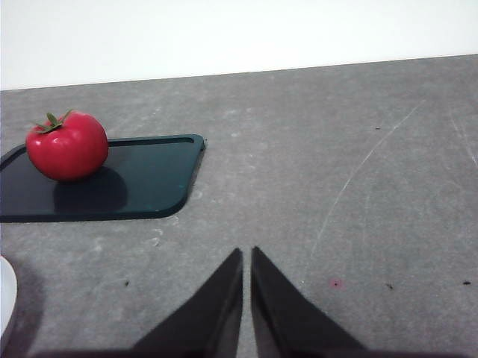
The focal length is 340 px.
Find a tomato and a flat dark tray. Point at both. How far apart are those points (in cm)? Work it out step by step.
Tomato: at (68, 145), depth ≈ 35.0 cm
Flat dark tray: at (143, 180), depth ≈ 37.8 cm
Offset across the image ≈ 7.7 cm
Depth offset = 37.8 - 35.0 = 2.8 cm
Straight-line distance = √(offset across the image² + depth offset²) = √(7.7² + 2.8²) = 8.2 cm
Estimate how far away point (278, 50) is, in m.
0.662
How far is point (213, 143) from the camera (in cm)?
44.6
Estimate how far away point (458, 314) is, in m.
0.219
